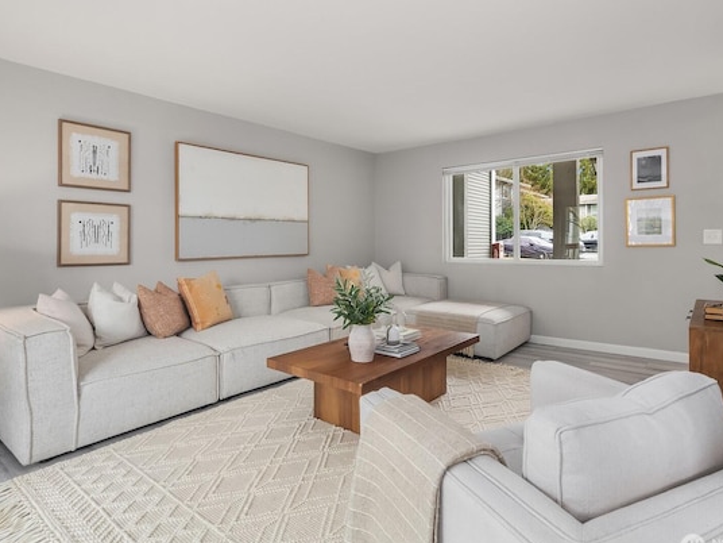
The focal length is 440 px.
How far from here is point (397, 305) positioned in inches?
196

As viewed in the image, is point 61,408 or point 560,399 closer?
point 560,399

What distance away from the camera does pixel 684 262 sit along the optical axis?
13.1ft

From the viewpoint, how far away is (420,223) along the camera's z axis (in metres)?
5.83

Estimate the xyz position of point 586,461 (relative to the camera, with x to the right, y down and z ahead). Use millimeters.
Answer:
(406, 342, 777)

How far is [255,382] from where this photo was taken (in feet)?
11.0

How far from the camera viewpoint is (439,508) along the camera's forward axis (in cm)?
87

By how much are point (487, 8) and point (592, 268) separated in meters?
3.08

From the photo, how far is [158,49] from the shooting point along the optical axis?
2919 mm

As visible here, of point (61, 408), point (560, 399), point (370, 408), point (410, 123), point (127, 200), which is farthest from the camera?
point (410, 123)

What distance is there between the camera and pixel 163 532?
1.75 metres

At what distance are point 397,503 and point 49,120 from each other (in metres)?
3.70

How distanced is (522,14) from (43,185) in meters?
3.44

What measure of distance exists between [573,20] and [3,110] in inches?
148

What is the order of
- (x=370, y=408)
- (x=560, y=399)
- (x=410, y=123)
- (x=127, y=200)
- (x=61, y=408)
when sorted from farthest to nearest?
1. (x=410, y=123)
2. (x=127, y=200)
3. (x=61, y=408)
4. (x=560, y=399)
5. (x=370, y=408)

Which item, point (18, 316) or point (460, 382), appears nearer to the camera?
point (18, 316)

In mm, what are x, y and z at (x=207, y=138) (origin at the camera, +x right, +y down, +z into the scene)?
(-1484, -1278, 4280)

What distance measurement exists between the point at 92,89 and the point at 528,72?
11.0ft

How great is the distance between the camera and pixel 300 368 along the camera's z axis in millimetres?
2580

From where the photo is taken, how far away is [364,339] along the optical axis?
105 inches

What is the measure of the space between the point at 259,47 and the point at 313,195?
8.32ft

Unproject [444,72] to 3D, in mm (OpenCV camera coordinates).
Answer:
(623, -1487, 3284)
